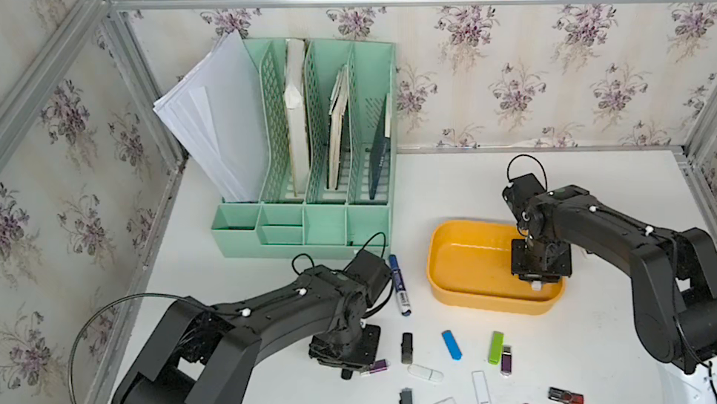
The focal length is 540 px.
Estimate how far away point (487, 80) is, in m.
1.145
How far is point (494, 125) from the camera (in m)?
1.235
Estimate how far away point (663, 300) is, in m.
0.566
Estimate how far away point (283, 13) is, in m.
1.022
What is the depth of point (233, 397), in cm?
47.6
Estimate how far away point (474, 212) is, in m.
1.127
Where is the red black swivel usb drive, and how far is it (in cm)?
(553, 393), 87.6 cm
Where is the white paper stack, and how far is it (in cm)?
(216, 104), 96.3 cm
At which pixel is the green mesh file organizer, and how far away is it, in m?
(328, 116), 1.000 m
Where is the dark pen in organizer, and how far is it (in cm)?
(372, 188), 112.2 cm
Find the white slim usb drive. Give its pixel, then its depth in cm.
(483, 396), 87.3 cm
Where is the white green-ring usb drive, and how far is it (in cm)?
(425, 373), 90.2 cm
